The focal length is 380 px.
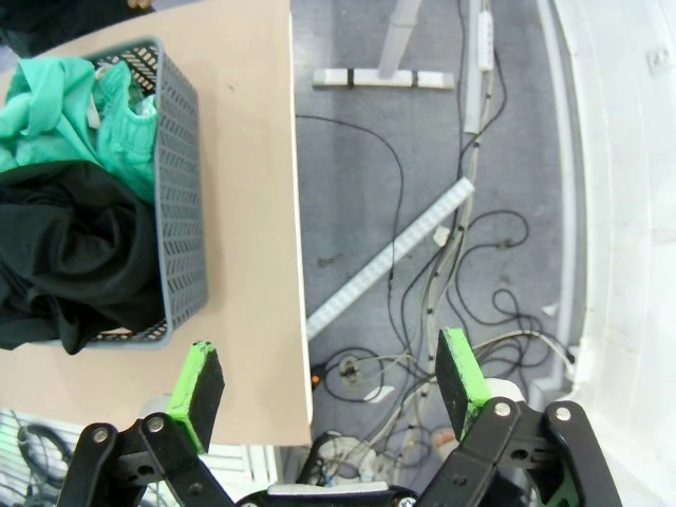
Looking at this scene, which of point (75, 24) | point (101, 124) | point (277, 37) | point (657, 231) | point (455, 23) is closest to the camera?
point (101, 124)

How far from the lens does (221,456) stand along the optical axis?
616 millimetres

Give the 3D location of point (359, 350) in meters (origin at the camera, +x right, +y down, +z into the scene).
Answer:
(0.054, 0.284, 1.186)

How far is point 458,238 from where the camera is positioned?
3.767 feet

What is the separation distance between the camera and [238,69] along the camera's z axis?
0.440 metres

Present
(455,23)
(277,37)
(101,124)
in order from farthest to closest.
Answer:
(455,23), (277,37), (101,124)

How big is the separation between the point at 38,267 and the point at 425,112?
3.598ft

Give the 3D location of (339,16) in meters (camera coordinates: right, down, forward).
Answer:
(-0.009, -0.802, 1.091)

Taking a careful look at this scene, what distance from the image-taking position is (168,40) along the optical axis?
429 mm

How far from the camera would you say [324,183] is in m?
1.118

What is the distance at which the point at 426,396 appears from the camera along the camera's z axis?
1227mm

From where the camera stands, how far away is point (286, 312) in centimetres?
46.6

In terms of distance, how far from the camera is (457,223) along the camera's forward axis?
1147 mm

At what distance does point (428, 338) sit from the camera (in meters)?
1.183

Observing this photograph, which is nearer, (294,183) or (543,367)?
(294,183)

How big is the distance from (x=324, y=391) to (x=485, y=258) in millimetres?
672

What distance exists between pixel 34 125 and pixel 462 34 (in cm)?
125.7

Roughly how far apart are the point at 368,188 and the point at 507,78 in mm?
621

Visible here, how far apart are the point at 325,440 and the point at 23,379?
0.992m

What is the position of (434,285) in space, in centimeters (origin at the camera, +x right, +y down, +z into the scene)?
(28.6, 8.0, 116.6)

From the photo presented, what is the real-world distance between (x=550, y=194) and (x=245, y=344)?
3.599 ft

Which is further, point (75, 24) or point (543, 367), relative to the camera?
point (543, 367)

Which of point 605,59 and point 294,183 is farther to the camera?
point 605,59
